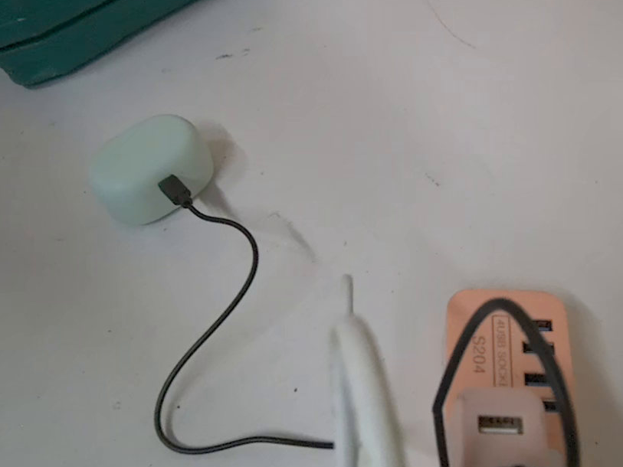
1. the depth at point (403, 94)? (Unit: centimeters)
It's 33 cm away.
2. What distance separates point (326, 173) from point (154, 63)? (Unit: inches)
Just about 6 in.
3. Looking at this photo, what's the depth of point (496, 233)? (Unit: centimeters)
Looks like 26 cm.
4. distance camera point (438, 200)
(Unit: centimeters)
Around 27 cm.
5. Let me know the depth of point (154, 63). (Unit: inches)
Its depth is about 15 in.
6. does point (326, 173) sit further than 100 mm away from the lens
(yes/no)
Yes.
